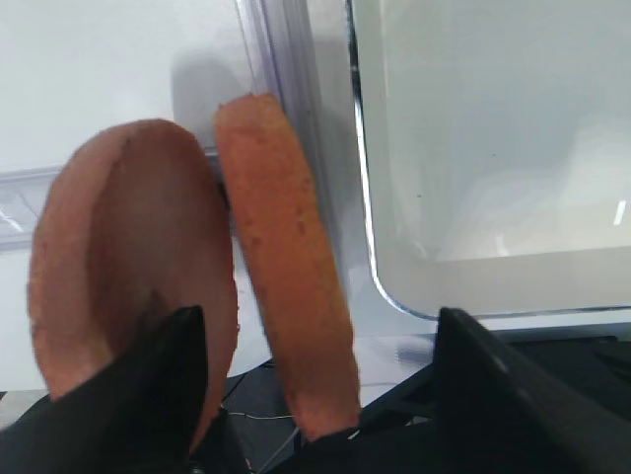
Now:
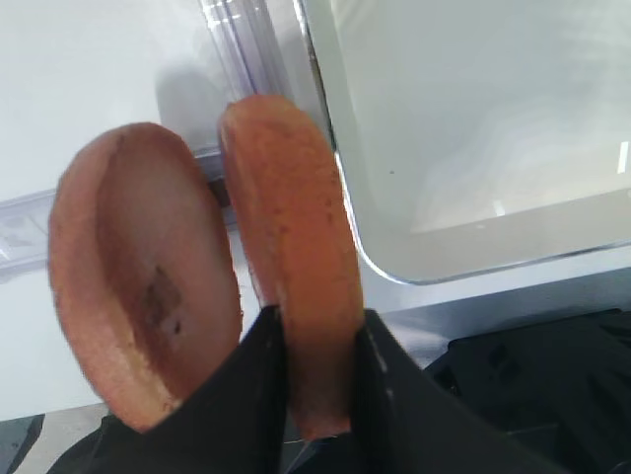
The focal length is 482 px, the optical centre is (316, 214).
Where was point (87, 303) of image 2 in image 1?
[68, 339]
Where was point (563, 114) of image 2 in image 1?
[615, 155]
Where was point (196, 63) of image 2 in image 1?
[219, 52]
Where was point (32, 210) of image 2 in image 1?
[23, 188]
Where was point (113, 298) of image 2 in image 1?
[99, 335]
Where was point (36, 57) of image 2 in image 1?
[41, 24]
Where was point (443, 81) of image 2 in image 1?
[490, 105]
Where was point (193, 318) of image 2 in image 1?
hidden
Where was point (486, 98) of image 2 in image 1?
[534, 128]
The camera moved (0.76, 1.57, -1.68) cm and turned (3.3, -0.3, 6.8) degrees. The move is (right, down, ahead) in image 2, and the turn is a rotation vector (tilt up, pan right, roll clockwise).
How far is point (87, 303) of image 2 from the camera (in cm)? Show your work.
Match in image 1: (68, 339)
Lens distortion: small
With the camera's turn undone = (68, 339) rotated by (-3.3, 0.3, -6.8) degrees = (85, 398)
Shift in y = 398 - 303 = 95 px
Pixels from centre = 398 - 214 = 184 px
Depth = (focal length * move down - pixels from centre * move ahead) / shift = (482 * 1.57 - 184 * (-1.68)) / 95 = (756.74 - (-309.12)) / 95 = 1065.86 / 95 = 11.2 cm
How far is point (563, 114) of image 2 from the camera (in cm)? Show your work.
Match in image 1: (615, 155)
Lens distortion: small
With the camera's turn undone = (615, 155) rotated by (-3.3, 0.3, -6.8) degrees = (609, 148)
Shift in x = 609 - 563 = 46 px
Pixels from centre = 609 - 316 = 293 px
Depth = (focal length * move right - pixels from centre * move ahead) / shift = (482 * 0.76 - 293 * (-1.68)) / 46 = (366.32 - (-492.24)) / 46 = 858.56 / 46 = 18.7 cm
